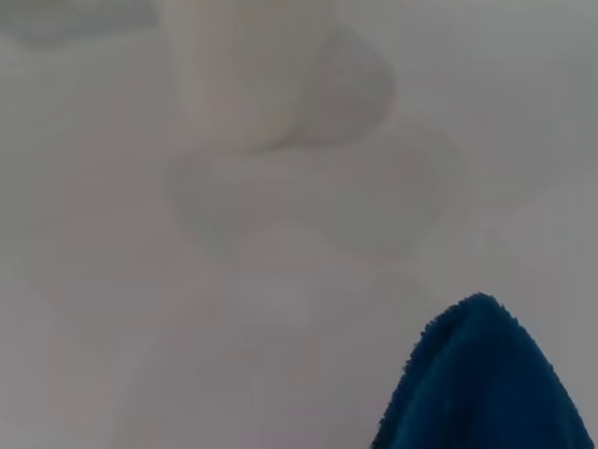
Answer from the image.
How much more depth does the spot at pixel (498, 44) have than the spot at pixel (405, 322)?
a) 4.8 centimeters
b) 8.6 centimeters
b
What is the distance between the spot at pixel (381, 328) and the spot at pixel (210, 358), measured point to point?
a) 8.8 centimeters
b) 5.9 centimeters
b
Tell which is farther away: the spot at pixel (91, 82) or the spot at pixel (346, 317).
a) the spot at pixel (346, 317)
b) the spot at pixel (91, 82)
b
Can you tell how far the spot at pixel (245, 116) is from the camera?
a) 28.5 centimeters
b) 48.2 centimeters
a
